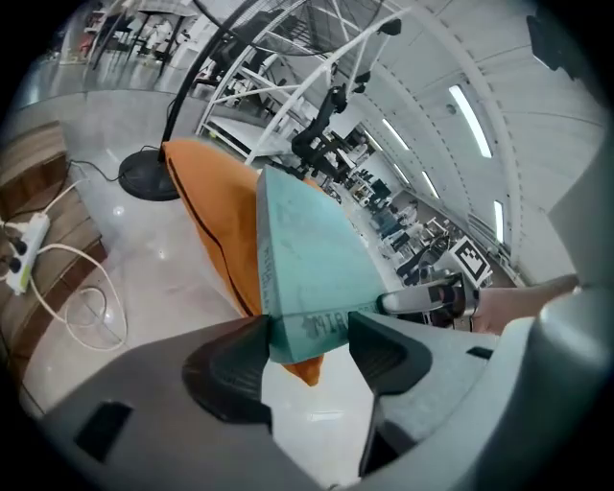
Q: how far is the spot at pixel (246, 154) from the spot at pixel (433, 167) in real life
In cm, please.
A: The distance separating the spot at pixel (433, 167) and the spot at pixel (246, 154) is roughly 595.5 cm.
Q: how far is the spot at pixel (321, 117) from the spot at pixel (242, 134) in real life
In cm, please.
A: The distance separating the spot at pixel (242, 134) and the spot at pixel (321, 117) is roughly 75.6 cm.
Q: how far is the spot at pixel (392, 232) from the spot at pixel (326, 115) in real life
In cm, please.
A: The distance separating the spot at pixel (326, 115) and the spot at pixel (392, 232) is roughly 383.0 cm.
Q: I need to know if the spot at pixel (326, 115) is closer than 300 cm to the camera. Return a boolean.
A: True
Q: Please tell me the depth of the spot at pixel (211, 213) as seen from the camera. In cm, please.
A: The camera is separated from the spot at pixel (211, 213) by 17.7 cm.
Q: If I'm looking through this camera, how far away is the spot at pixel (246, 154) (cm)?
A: The spot at pixel (246, 154) is at a depth of 102.2 cm.
